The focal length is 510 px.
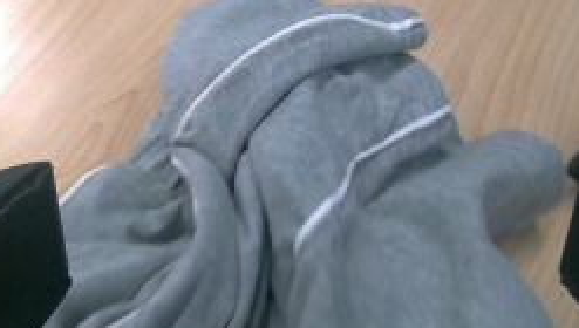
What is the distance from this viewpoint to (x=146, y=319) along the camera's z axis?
13.4 centimetres

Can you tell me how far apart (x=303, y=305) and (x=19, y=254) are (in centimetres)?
8.2

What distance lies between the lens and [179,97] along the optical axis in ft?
0.648

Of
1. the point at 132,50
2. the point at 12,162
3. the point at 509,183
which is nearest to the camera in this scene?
the point at 509,183

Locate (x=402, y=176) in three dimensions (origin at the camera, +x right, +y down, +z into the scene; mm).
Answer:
(40, 5, 182)

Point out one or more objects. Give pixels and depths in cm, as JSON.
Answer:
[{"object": "garment", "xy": [312, 258], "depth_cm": 14.6}]

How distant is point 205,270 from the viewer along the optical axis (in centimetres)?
14.7

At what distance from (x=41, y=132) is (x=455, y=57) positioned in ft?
0.723

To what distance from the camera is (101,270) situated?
0.154 meters

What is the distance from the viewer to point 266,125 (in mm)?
175

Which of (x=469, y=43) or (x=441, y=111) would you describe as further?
(x=469, y=43)

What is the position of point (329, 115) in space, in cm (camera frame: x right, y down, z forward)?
(1.4, -1.7, 17.9)

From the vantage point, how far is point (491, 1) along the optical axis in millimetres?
288

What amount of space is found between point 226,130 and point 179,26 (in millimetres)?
72

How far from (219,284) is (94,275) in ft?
0.129

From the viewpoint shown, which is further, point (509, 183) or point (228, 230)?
point (509, 183)

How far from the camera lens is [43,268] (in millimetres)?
84

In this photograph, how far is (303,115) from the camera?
0.175 m
